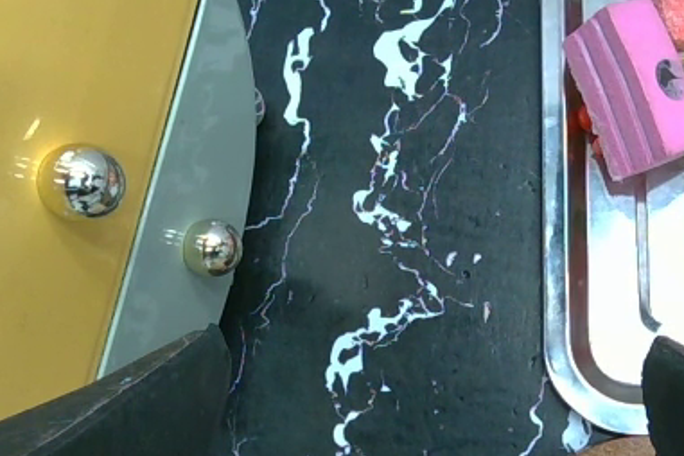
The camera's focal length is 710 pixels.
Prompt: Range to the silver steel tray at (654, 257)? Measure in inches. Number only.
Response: 11.9

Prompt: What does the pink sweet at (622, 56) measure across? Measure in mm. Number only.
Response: 39

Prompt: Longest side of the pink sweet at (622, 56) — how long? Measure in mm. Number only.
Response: 64

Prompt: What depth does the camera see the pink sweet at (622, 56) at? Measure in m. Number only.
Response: 0.274

